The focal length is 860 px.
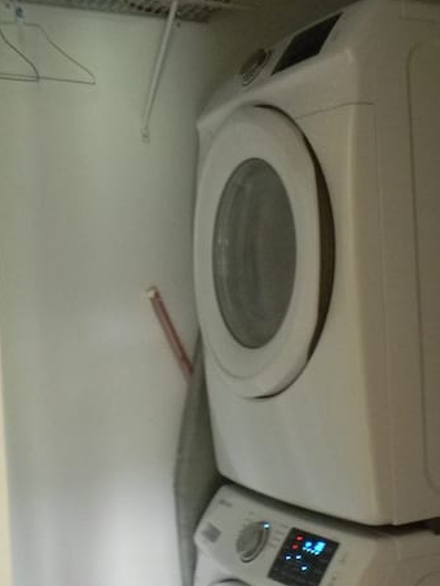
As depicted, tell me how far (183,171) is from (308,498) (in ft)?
3.10

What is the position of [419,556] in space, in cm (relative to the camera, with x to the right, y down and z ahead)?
(38, 50, 158)

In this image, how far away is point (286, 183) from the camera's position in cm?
166

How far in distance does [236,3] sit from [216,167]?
0.53 metres

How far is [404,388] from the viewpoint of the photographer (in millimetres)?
1575

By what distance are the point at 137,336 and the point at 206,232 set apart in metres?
0.37

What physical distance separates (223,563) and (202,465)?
34cm

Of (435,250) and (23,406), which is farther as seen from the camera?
(23,406)

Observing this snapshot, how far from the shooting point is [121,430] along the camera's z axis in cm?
219

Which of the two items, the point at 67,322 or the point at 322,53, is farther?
the point at 67,322

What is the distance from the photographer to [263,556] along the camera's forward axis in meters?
1.77

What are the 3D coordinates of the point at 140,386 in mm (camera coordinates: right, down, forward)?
(-201, 237, 2208)

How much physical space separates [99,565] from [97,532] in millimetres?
85

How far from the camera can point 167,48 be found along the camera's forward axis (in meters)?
2.20

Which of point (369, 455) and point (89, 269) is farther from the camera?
point (89, 269)

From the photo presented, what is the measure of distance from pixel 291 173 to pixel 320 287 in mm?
225

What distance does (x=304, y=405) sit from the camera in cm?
168

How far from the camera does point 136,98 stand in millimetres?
2203

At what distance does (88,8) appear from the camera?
2132 mm

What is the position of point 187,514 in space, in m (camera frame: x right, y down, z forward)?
(-0.08, 0.56, 2.16)

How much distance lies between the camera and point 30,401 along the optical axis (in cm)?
211
